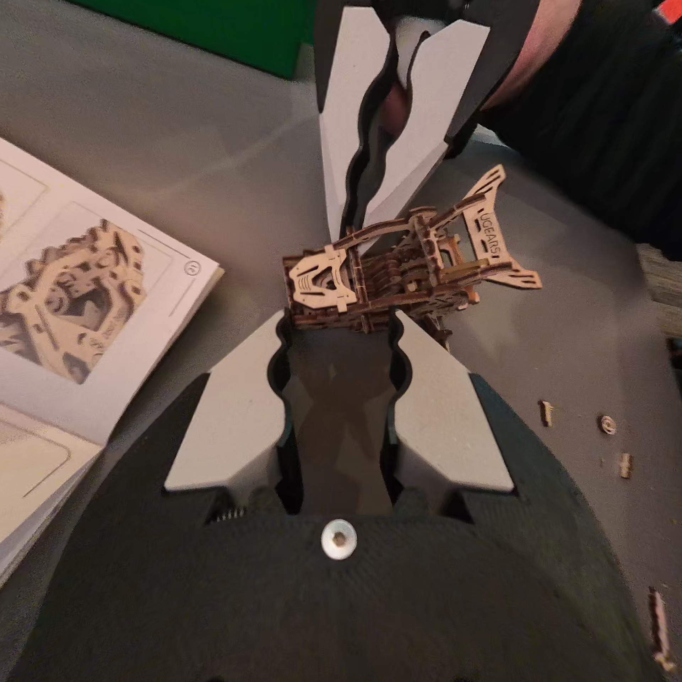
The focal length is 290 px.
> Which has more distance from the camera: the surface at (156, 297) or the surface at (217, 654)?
The surface at (156, 297)
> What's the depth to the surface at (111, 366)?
0.111 meters
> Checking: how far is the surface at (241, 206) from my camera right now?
0.163 meters
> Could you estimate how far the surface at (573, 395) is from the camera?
0.211 meters
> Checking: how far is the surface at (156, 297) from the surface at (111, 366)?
0.031 meters
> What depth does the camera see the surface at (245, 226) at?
0.160 meters
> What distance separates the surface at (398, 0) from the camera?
0.124 meters
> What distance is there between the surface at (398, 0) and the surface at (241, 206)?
0.115 meters
